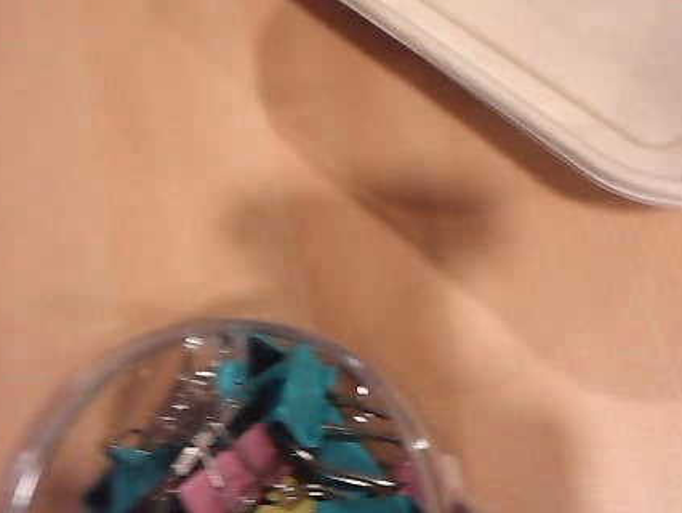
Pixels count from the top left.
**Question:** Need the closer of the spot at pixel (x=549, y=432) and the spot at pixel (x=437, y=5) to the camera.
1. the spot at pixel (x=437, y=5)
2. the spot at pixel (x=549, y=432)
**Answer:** 2

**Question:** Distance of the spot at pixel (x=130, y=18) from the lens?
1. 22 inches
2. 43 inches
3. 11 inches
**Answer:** 3

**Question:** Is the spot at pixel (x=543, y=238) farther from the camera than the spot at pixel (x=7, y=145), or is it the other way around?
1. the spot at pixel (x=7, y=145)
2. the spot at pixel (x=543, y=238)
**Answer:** 1

